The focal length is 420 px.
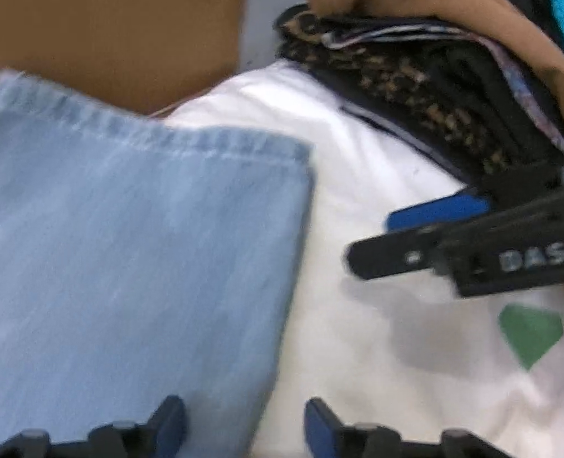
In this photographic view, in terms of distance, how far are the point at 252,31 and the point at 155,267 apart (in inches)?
7.90

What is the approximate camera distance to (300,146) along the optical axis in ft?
0.725

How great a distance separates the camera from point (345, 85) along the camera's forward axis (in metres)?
0.273

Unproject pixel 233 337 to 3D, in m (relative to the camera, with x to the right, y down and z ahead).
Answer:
(-0.021, 0.047, 0.171)

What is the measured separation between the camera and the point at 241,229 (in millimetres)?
205

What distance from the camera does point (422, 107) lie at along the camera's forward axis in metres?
0.239

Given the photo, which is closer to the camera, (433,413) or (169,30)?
(433,413)

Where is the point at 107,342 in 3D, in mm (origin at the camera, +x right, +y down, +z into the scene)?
(-76, 49, 162)

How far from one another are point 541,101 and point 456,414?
0.162 metres

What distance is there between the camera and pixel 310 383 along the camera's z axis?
0.539 ft

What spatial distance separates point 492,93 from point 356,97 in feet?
0.337

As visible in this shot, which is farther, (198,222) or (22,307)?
(198,222)

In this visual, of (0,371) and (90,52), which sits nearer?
(0,371)

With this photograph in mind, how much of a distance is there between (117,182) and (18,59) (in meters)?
0.102

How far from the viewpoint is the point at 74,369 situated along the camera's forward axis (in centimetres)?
15.1

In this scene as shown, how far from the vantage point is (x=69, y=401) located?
0.141 meters

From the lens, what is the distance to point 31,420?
13.2 cm

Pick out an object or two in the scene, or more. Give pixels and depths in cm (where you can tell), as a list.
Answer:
- white sheet (368, 230)
- cardboard box (34, 12): 17.7 cm
- jeans (113, 274): 18.5 cm
